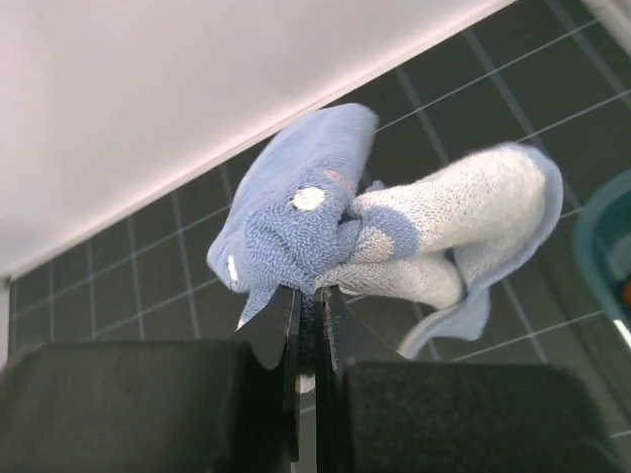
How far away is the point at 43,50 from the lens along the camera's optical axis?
452mm

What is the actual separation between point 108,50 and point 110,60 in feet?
0.047

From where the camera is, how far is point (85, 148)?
59.3 cm

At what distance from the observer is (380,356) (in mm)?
76

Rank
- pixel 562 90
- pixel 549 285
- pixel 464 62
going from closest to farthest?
pixel 549 285
pixel 562 90
pixel 464 62

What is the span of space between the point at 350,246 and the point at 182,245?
22.30 inches

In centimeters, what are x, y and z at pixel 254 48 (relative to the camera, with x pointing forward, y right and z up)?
(52.4, -8.2, 25.0)

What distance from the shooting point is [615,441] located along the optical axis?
0.098ft

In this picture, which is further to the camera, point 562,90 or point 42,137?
point 42,137

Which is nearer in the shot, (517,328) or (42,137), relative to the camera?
(517,328)

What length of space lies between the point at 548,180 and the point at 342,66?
498mm

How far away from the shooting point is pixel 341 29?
0.536 meters

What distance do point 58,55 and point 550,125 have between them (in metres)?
0.595

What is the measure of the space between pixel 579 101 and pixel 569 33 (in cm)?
10.0

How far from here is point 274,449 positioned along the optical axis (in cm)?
7.1

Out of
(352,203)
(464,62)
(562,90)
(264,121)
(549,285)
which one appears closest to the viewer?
(352,203)

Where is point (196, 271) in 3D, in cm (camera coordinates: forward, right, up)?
(62.1, -18.7, -5.5)

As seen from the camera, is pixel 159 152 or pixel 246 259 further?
pixel 159 152

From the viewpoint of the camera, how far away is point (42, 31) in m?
0.434

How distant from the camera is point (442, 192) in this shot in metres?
0.139

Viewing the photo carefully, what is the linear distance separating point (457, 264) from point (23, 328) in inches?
34.01

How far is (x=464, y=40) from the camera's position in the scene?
55.2 centimetres

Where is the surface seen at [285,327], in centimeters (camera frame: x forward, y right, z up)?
(9.3, -0.7, -2.1)
